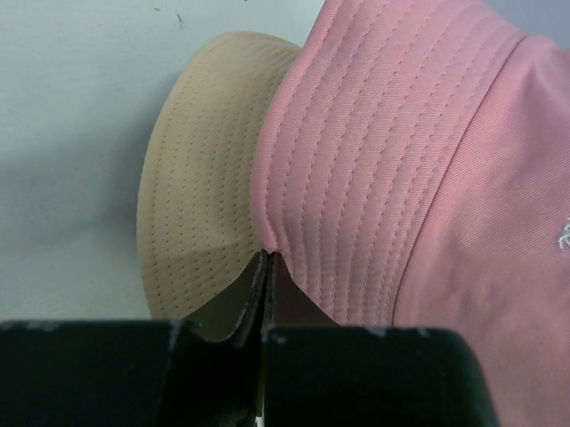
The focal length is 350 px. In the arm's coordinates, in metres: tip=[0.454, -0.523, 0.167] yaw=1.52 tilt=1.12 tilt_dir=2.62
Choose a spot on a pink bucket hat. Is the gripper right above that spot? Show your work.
Pink bucket hat: pixel (411, 177)
Spot straight below the gripper: (271, 257)
Error right in the picture ≈ 0.024 m
Error up in the picture ≈ 0.031 m
Picture right, in the arm's axes = (cos(yaw), sin(yaw)) = (cos(1.52), sin(1.52)) = (0.051, 0.999)
Picture up, in the arm's axes = (-sin(yaw), cos(yaw)) = (-0.999, 0.051)
Move = error right × picture right + error up × picture up = 0.024 × (0.051, 0.999) + 0.031 × (-0.999, 0.051) = (-0.030, 0.026) m
New position = tip + move = (0.454, -0.523) + (-0.030, 0.026) = (0.424, -0.497) m
Length of the move = √((-0.030)² + 0.026²) = 0.040 m
Lined up (within 0.02 m)? 0.040 ≥ 0.02, so no
